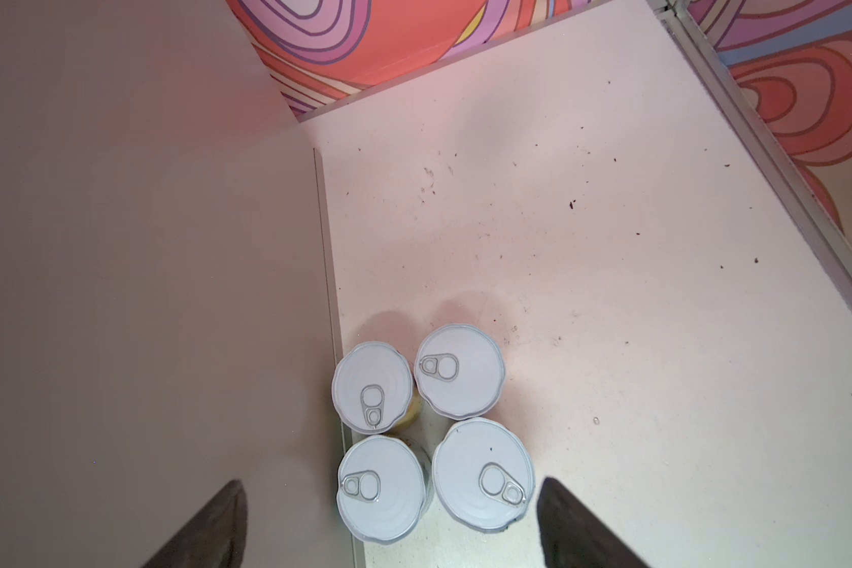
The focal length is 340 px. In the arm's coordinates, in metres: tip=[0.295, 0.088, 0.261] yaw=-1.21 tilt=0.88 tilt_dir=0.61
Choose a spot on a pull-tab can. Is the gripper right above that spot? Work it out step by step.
Pull-tab can: pixel (383, 496)
Where the gripper would land: (451, 464)
Offset right in the image ≈ -0.055 m
Offset up in the image ≈ -0.022 m
Image right, in the arm's axes = (cos(yaw), sin(yaw)) = (cos(-1.21), sin(-1.21)) = (0.353, -0.936)
Image up, in the arm's axes = (-sin(yaw), cos(yaw)) = (0.936, 0.353)
Move = offset right · image right + offset up · image up = -0.055 · (0.353, -0.936) + (-0.022) · (0.936, 0.353) = (-0.040, 0.044) m
New position = tip + move = (0.295, 0.088) + (-0.040, 0.044) = (0.255, 0.132) m
Length of the move = √((-0.040)² + 0.044²) = 0.059 m
Lined up (within 0.02 m)? 0.059 ≥ 0.02, so no
